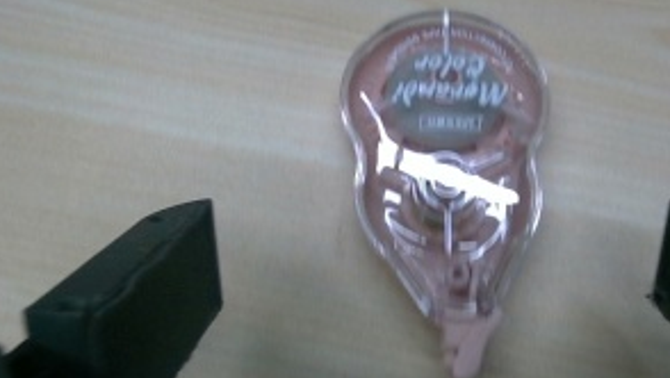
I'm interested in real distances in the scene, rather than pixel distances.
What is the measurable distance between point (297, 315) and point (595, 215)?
0.244 ft

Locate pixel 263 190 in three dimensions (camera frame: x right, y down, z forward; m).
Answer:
(-0.018, 0.000, 0.128)

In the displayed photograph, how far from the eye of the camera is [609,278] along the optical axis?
0.348 feet

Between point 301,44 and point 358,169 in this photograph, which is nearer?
point 358,169

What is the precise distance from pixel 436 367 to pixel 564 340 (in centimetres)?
2.8

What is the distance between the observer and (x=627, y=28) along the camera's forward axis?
0.139 metres

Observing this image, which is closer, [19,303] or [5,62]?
[19,303]

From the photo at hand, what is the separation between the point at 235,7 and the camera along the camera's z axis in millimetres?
160

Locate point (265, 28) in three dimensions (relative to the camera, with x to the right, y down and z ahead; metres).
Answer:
(-0.021, -0.049, 0.154)

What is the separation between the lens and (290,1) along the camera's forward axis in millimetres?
159

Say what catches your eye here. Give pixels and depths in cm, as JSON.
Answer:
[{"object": "pink correction tape dispenser", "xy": [445, 201], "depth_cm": 10.5}]

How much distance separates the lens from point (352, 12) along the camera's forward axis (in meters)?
0.154

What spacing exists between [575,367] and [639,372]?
0.043 feet

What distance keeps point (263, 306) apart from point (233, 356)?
0.039ft

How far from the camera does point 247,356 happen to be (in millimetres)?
109

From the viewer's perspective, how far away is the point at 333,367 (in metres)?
0.106

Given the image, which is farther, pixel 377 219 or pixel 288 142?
pixel 288 142

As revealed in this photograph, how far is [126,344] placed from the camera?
0.216ft
